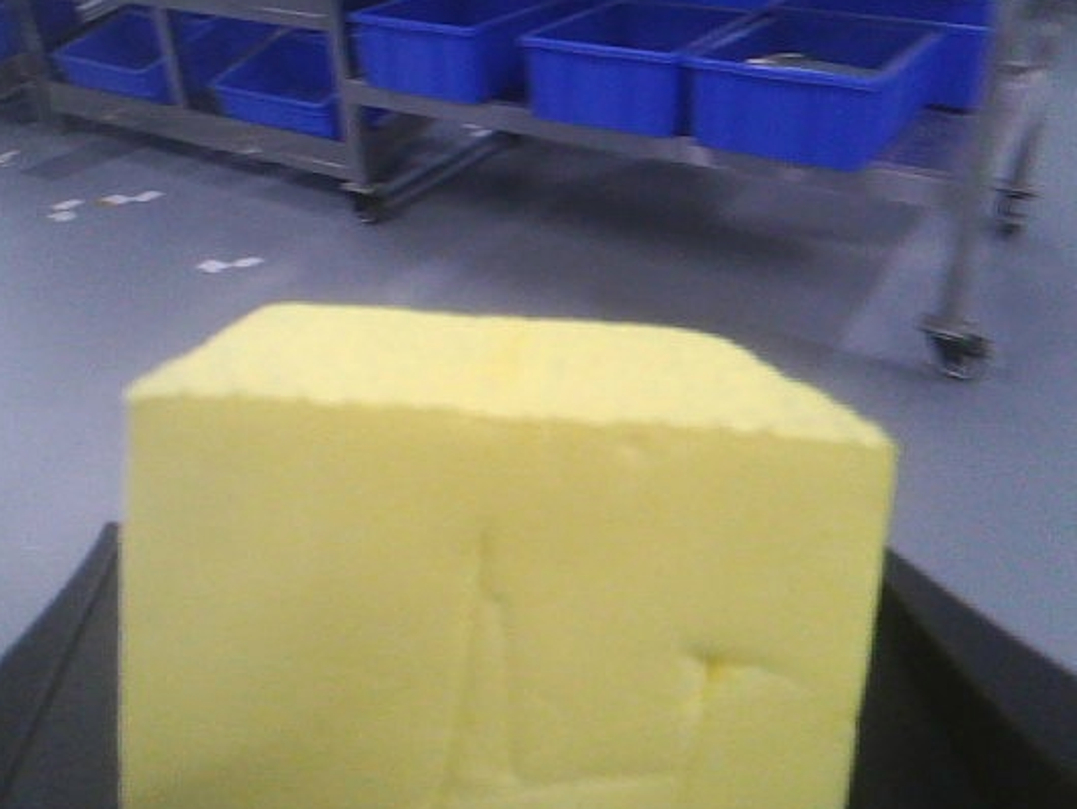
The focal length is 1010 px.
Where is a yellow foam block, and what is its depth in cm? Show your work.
Position in the image: (472, 576)
Edges: (122, 570), (878, 570)
Size in the image = 878 - 122 = 756 px
True size ≈ 6.3 cm
Depth = focal length · true size / size in the image = 1010 · 6.3 / 756 = 8.4 cm
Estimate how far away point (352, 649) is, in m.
0.083
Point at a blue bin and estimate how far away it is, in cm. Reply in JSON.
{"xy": [821, 118], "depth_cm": 172.7}
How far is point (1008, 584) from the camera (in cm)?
151.5
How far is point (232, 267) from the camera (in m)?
2.382
